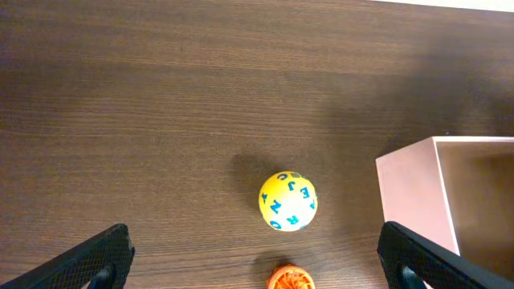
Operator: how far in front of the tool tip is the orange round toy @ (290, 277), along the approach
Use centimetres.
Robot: 12.4 centimetres
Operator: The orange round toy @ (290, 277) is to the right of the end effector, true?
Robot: yes
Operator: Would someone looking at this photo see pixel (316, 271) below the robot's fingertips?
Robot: yes
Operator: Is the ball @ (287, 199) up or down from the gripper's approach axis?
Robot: down
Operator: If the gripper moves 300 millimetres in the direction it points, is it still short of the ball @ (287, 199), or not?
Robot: no
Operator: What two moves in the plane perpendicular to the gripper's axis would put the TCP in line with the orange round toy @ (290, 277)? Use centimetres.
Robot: right: 3.6 centimetres, down: 18.6 centimetres
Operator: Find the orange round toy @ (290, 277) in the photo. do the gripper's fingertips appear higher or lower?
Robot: higher
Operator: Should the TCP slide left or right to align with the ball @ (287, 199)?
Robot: right
